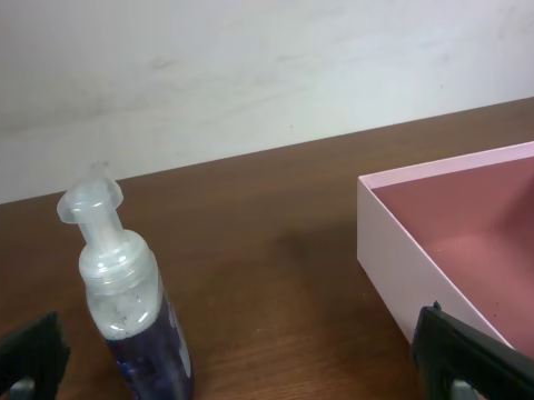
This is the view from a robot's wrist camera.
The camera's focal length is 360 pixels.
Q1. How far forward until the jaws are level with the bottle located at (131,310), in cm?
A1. 8.4 cm

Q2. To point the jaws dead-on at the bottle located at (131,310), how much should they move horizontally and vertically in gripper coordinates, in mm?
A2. 62 mm to the left / 73 mm down

